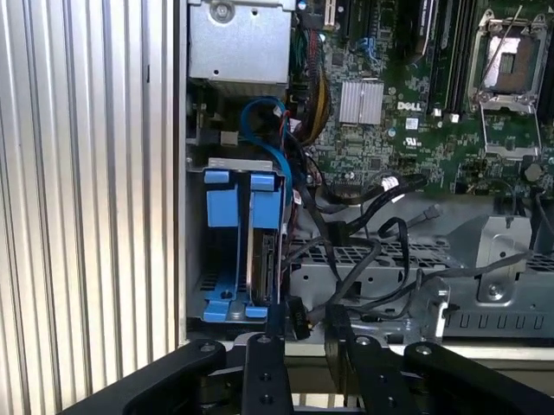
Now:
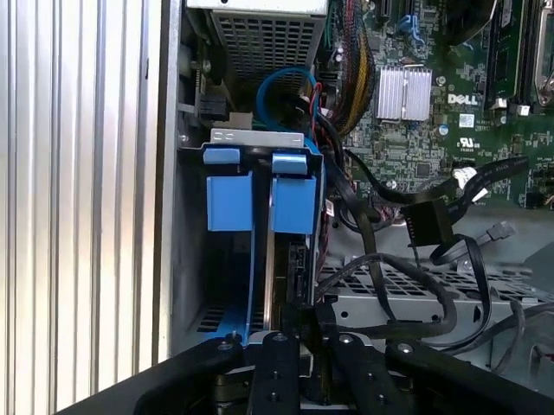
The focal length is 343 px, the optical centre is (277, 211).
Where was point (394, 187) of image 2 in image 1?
[352, 177]
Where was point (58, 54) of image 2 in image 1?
[70, 61]
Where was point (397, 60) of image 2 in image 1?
[357, 73]
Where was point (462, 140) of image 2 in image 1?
[407, 139]
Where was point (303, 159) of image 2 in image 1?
[272, 179]
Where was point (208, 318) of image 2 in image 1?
[207, 280]
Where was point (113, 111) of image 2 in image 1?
[121, 112]
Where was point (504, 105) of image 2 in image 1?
[439, 114]
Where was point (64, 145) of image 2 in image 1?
[81, 140]
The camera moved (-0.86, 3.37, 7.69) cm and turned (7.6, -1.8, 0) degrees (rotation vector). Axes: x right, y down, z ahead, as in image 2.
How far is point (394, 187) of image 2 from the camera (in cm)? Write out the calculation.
In image 1: (352, 177)
Lens distortion: small
Corrected for the turn = (352, 177) rotated by (-7.6, 1.8, 0) degrees = (363, 223)
Disparity in y = 223 - 187 = 36 px
Pixels from centre = 223 - 211 = 12 px
Depth = (focal length * move down - pixels from centre * move ahead) / disparity = (343 * 3.37 - 12 * 7.69) / 36 = (1155.91 - 92.28) / 36 = 1063.63 / 36 = 29.5 cm
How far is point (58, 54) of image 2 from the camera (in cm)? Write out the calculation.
In image 1: (70, 61)
Lens distortion: small
Corrected for the turn = (70, 61) rotated by (-7.6, 1.8, 0) degrees = (94, 115)
Disparity in y = 115 - 54 = 61 px
Pixels from centre = 115 - 211 = -96 px
Depth = (focal length * move down - pixels from centre * move ahead) / disparity = (343 * 3.37 - (-96) * 7.69) / 61 = (1155.91 - (-738.24)) / 61 = 1894.15 / 61 = 31.1 cm
